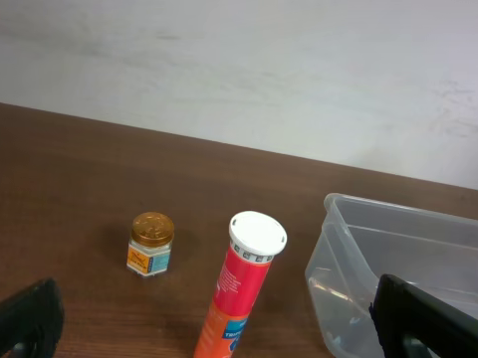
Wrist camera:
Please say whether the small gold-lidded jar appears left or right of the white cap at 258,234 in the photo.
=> left
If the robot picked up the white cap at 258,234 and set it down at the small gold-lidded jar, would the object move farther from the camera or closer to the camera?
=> farther
